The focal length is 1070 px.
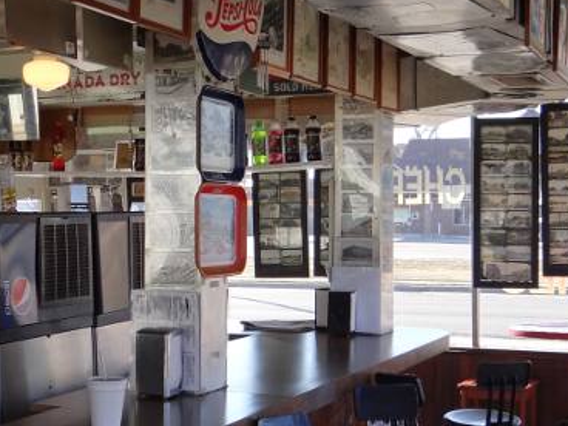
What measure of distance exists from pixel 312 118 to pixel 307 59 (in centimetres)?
217

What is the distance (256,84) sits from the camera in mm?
4451

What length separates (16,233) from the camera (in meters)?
3.53

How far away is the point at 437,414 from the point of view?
7.47 m

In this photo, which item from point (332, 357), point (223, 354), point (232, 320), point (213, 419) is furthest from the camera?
point (232, 320)

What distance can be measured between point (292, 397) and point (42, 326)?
35.8 inches

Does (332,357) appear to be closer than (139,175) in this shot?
Yes

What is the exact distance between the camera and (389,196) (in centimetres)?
634

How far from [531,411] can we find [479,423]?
1.87 m

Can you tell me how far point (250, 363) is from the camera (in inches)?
184

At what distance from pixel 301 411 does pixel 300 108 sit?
12.8ft

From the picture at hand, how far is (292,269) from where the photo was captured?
7.81 meters

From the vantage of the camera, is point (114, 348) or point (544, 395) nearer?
point (114, 348)

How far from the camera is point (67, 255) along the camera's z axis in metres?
3.87

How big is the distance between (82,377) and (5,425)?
0.68 m

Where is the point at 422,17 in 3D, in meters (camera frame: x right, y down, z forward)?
(0.55, -0.78, 4.29)

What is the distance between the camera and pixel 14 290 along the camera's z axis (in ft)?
11.5

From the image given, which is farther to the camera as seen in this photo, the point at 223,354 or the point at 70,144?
the point at 70,144

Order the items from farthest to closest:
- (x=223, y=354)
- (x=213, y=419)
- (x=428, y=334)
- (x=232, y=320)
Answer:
(x=232, y=320) → (x=428, y=334) → (x=223, y=354) → (x=213, y=419)

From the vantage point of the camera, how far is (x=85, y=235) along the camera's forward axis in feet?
13.1

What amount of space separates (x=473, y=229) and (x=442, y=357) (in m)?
0.97

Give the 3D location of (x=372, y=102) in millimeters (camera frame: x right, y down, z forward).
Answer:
(495, -617, 6023)

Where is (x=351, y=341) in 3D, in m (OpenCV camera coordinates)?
(0.35, 0.68, 5.60)
